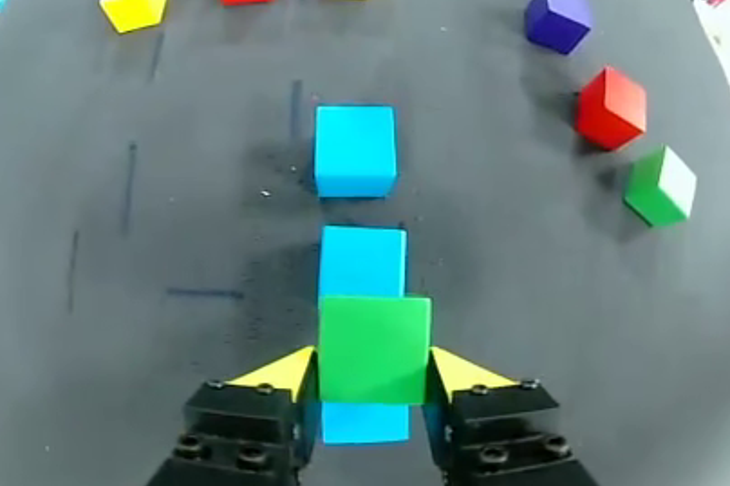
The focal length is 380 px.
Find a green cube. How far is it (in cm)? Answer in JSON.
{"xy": [373, 336], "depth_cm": 9.0}
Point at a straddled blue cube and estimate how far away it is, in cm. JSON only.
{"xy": [356, 159], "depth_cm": 14.0}
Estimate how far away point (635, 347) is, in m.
0.161
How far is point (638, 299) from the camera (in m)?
0.168
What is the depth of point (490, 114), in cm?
18.5
